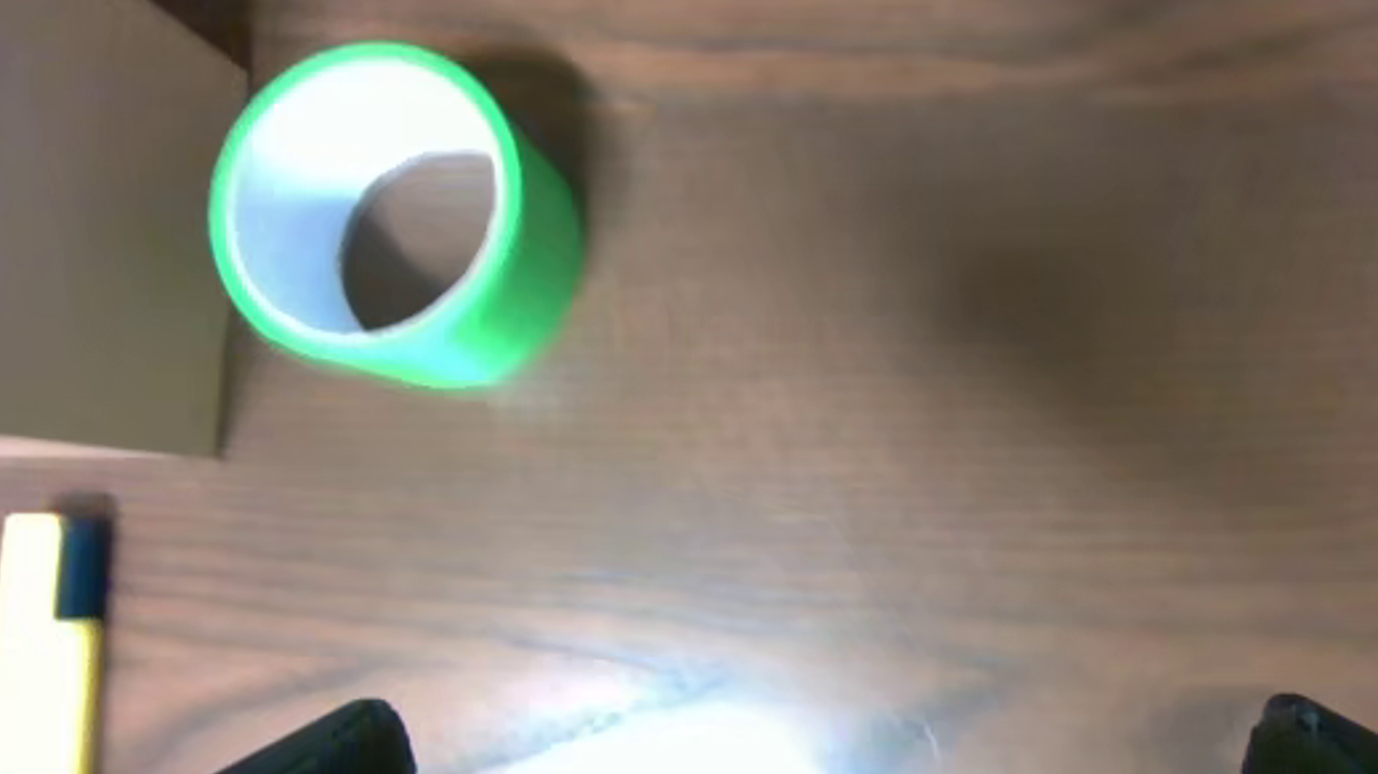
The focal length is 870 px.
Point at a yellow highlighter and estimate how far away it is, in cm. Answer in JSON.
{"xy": [49, 591], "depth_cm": 26.6}
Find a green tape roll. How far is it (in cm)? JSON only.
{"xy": [376, 107], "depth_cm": 25.2}
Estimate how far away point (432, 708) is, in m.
0.27
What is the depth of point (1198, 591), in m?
0.25
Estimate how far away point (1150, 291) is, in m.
0.26
